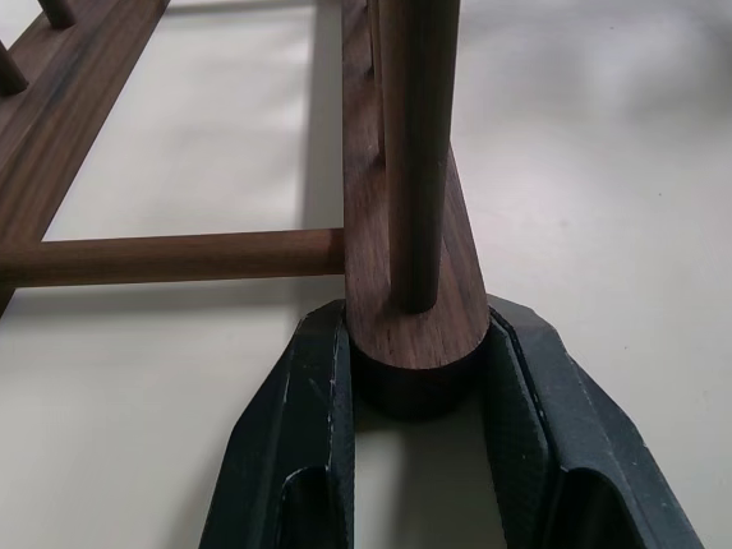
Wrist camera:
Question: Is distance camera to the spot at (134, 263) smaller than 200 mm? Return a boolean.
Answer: true

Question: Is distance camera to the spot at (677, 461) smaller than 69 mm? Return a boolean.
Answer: false

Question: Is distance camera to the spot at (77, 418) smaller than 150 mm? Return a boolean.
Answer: true

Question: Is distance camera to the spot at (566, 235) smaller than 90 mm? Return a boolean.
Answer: false

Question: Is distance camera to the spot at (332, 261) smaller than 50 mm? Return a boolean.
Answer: false

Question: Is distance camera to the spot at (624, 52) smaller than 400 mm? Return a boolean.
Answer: true

